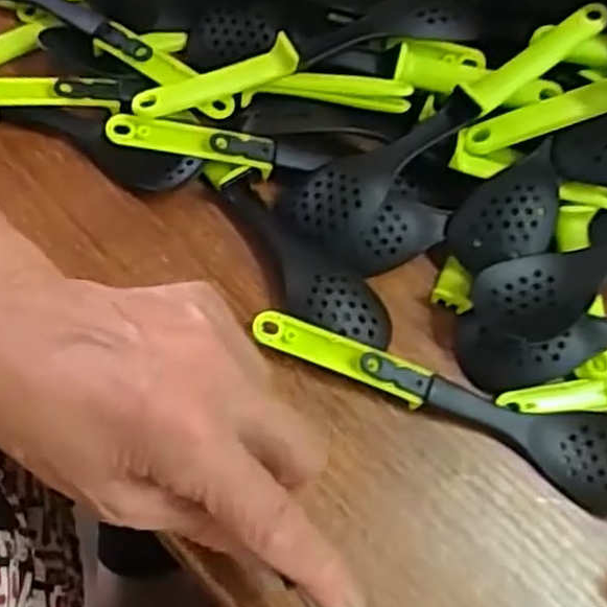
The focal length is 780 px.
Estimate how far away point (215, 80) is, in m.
0.35
